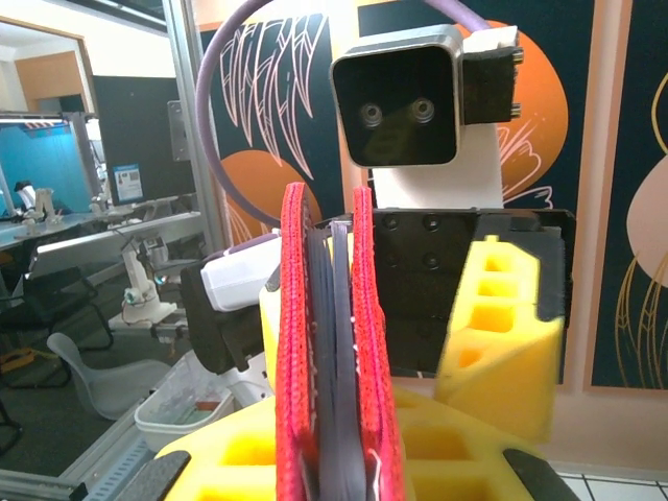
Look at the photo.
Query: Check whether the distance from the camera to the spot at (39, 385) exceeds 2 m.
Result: yes
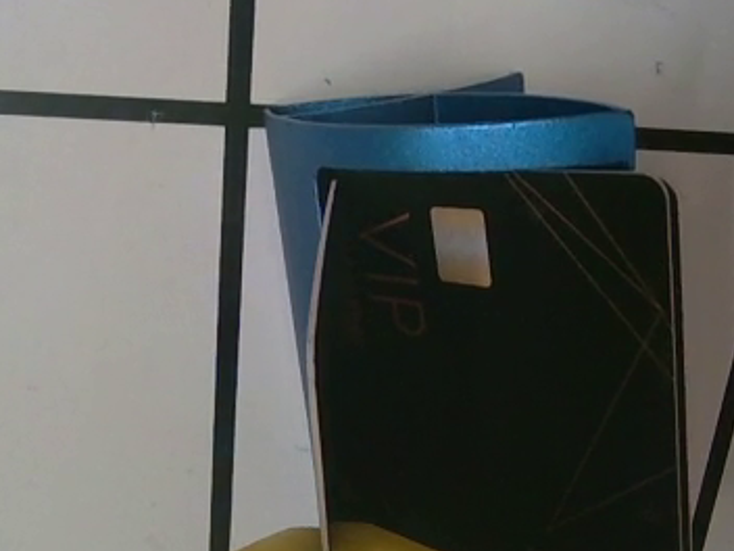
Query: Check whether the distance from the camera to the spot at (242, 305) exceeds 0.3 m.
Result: no
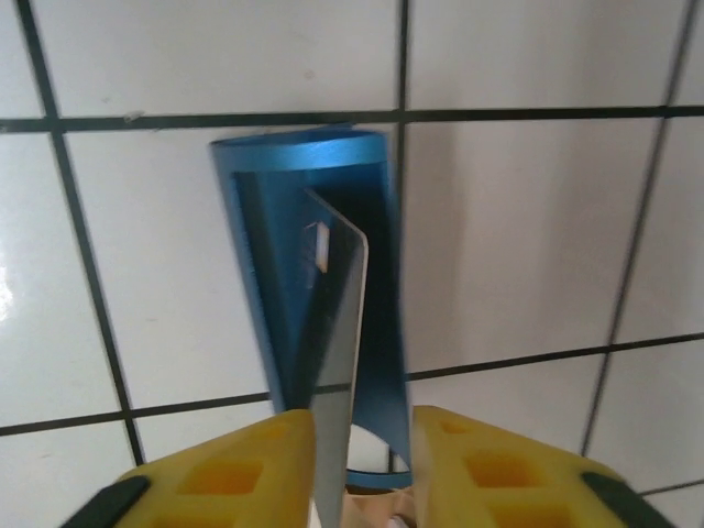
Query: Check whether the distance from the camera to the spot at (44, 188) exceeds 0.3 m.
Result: no
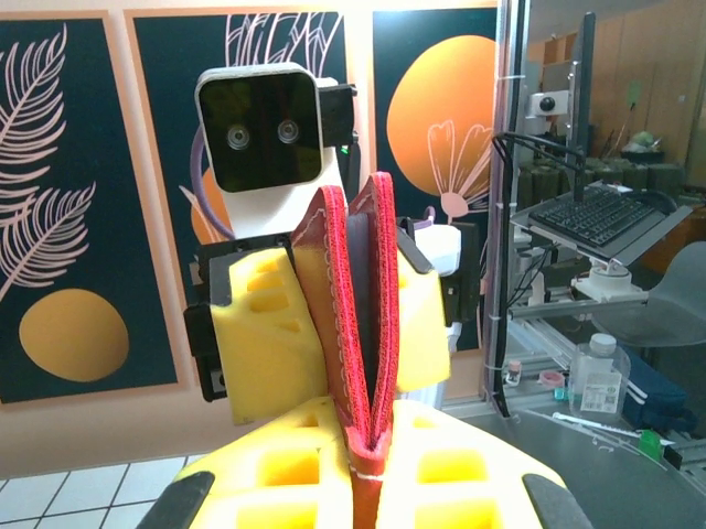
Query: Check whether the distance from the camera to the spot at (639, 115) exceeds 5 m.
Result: no
